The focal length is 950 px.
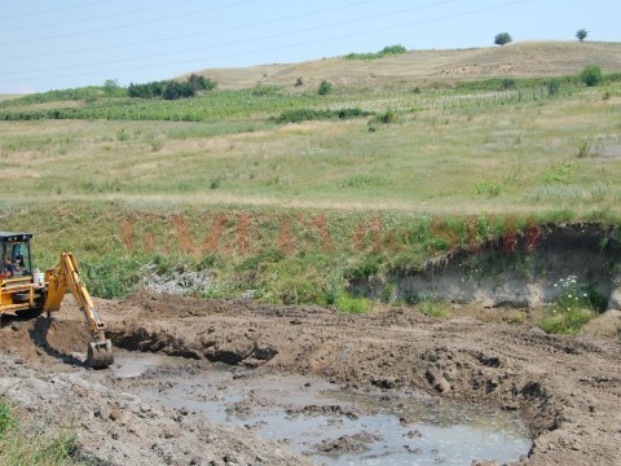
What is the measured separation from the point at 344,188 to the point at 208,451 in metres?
23.8

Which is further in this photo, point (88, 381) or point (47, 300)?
point (47, 300)

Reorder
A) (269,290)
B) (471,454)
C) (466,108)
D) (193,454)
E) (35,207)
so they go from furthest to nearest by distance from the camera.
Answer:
(466,108), (35,207), (269,290), (471,454), (193,454)

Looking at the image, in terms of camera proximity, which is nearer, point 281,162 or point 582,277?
point 582,277

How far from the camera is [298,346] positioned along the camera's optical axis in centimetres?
2209

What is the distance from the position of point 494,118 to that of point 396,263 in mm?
25753

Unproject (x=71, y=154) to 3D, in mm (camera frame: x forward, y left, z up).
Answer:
(53595, 13334, 4374)

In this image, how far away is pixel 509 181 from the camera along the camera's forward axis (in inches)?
1347

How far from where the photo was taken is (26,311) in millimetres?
24182

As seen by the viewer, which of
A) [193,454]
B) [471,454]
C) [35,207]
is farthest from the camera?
[35,207]

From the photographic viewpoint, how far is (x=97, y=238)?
111ft

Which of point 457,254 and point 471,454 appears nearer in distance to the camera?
point 471,454

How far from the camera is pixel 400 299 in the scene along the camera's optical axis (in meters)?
26.3

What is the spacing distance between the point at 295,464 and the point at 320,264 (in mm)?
14364

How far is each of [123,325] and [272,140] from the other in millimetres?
28286

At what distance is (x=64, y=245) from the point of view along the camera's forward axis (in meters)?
34.0

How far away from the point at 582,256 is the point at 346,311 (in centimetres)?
642

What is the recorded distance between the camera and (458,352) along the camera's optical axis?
2049 centimetres

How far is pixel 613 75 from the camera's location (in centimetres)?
7416

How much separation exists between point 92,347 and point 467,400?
27.6 ft

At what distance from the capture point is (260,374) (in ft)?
69.8

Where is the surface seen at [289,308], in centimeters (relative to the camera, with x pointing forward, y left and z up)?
(2574, 57, -204)

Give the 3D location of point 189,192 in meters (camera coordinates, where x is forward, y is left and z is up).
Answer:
(39.05, 4.93, 1.66)
